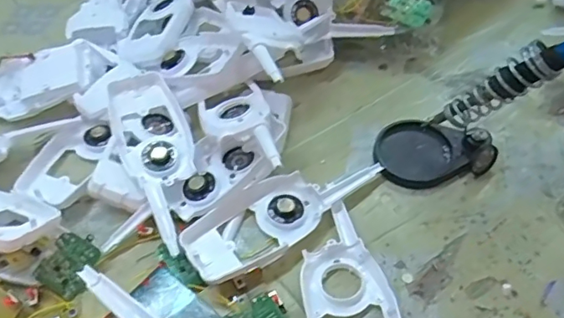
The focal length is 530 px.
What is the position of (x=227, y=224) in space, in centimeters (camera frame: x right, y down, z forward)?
(-4.3, 5.1, 41.3)

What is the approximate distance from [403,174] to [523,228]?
0.098 metres

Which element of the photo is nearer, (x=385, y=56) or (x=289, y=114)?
(x=289, y=114)

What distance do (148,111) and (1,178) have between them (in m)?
0.144

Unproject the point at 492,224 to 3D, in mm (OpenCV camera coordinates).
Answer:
(161, 50, 403)

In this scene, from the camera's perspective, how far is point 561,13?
0.544m

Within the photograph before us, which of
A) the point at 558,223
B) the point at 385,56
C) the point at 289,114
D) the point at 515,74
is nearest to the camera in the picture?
the point at 515,74

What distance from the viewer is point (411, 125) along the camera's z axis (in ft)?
1.509

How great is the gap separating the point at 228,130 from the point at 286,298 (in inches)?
5.37

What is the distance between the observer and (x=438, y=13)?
521 mm

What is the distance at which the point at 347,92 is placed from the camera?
499mm

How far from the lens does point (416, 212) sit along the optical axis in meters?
0.416

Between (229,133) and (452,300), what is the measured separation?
204 mm

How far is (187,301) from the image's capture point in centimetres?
28.0

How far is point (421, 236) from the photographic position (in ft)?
1.320

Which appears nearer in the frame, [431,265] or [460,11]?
[431,265]

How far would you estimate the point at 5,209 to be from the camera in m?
0.415

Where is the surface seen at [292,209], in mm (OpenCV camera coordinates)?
(8, 39, 405)

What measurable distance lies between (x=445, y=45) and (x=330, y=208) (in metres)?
0.231

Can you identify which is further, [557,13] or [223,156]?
[557,13]

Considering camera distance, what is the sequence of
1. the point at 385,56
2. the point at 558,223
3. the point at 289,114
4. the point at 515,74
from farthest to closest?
the point at 385,56
the point at 289,114
the point at 558,223
the point at 515,74

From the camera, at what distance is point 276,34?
0.440 meters

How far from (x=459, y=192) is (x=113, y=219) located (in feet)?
0.924
